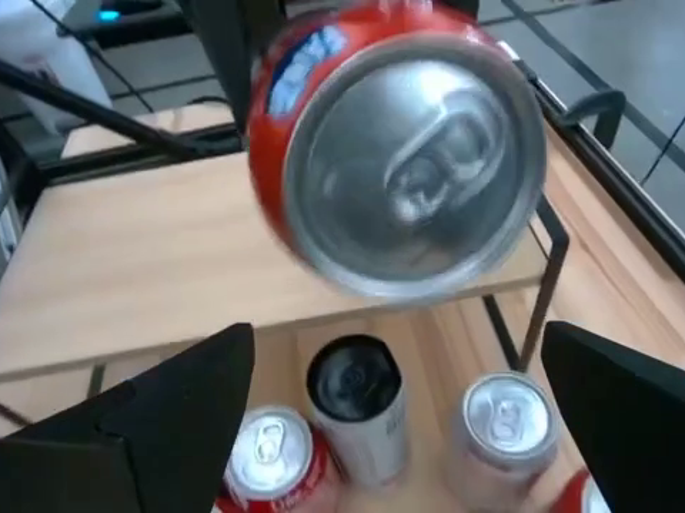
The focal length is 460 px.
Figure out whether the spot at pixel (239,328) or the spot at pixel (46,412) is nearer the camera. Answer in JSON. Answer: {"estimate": "spot at pixel (239,328)"}
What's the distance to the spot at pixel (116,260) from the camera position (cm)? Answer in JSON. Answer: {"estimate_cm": 36.8}
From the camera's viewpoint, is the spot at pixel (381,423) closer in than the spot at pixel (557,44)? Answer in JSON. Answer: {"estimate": true}
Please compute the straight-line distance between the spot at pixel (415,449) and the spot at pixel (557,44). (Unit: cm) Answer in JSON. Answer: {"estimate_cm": 265.9}
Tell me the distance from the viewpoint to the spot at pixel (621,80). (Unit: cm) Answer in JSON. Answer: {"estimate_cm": 212.7}
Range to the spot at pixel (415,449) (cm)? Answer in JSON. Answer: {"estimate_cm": 37.6}
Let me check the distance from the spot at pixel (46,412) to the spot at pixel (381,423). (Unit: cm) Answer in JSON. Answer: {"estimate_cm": 36.2}
